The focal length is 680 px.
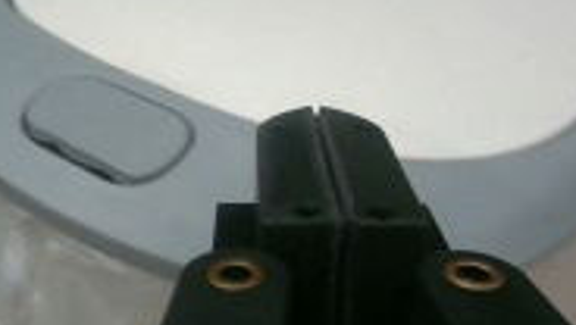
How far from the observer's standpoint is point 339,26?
17.2cm

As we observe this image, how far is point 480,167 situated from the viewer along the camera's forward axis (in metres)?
0.14

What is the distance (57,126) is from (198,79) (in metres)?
0.03

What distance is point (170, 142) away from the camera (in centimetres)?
13.8

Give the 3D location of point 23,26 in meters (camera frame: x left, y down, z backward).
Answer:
(0.069, -0.035, -0.172)

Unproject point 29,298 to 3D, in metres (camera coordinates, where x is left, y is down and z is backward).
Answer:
(0.063, 0.033, -0.162)

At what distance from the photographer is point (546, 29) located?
6.88 inches

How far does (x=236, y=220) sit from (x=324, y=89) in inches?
2.51

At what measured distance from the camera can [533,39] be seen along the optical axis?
0.561 feet

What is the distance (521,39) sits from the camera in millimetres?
171

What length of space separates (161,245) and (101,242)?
1.3 cm

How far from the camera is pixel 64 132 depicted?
0.463 ft

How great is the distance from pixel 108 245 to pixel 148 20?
2.71 inches

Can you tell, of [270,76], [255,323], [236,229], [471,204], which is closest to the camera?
[255,323]

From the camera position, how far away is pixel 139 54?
161 mm

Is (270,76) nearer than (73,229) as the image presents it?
No

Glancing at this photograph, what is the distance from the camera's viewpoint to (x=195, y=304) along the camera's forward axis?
0.221 feet

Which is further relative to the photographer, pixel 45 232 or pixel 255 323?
pixel 45 232

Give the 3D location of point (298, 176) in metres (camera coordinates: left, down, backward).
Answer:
(-0.001, 0.002, -0.090)

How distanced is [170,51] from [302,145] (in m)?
0.07

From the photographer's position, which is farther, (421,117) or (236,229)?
(421,117)

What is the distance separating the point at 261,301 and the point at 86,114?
0.296ft

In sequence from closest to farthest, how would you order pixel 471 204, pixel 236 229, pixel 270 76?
1. pixel 236 229
2. pixel 471 204
3. pixel 270 76
